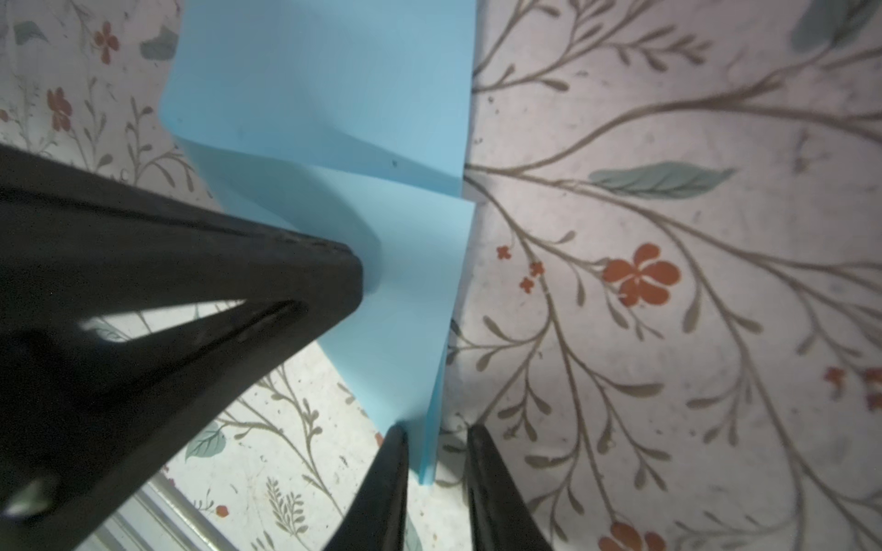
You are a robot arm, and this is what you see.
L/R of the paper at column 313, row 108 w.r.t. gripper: left
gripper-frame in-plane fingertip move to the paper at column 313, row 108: 1.5 inches left; 3.4 inches up
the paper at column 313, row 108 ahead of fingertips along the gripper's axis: 1.8 inches
